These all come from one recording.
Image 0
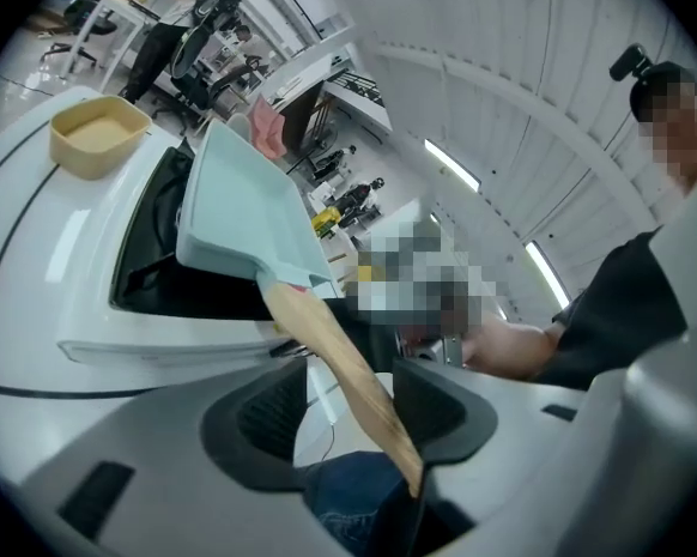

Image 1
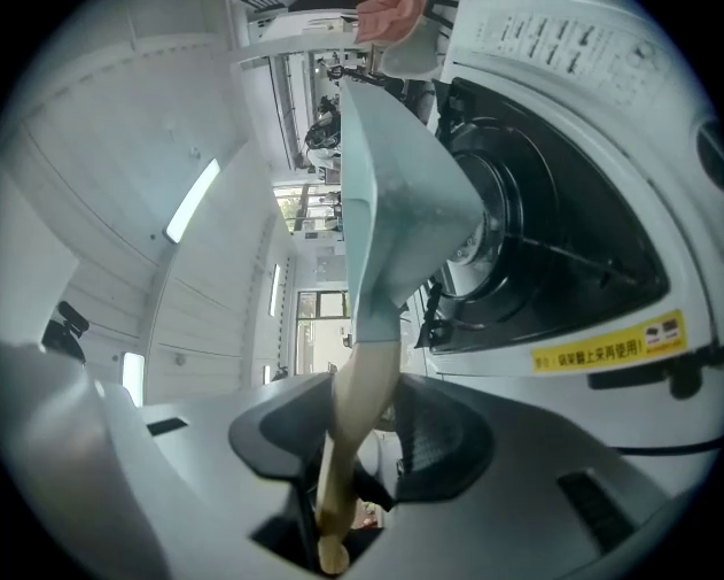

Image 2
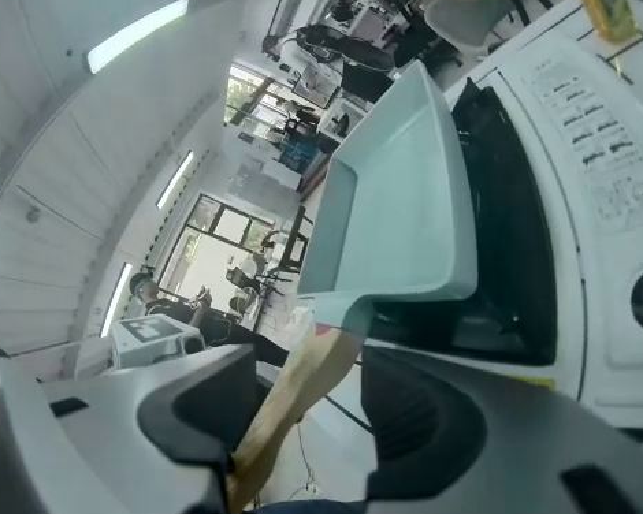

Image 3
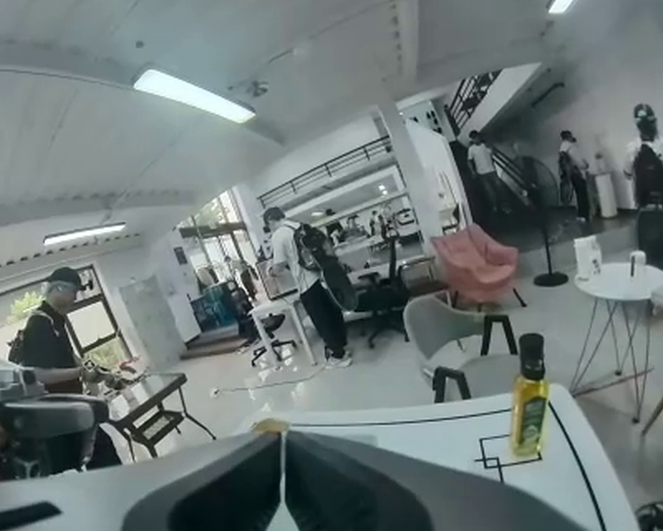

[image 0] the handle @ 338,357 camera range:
0.1 m
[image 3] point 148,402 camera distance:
1.2 m
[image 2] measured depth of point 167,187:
2.7 m
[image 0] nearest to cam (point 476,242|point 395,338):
point 395,338
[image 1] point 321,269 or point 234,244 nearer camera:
point 234,244
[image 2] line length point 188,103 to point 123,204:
2.0 m
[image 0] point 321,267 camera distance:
0.2 m
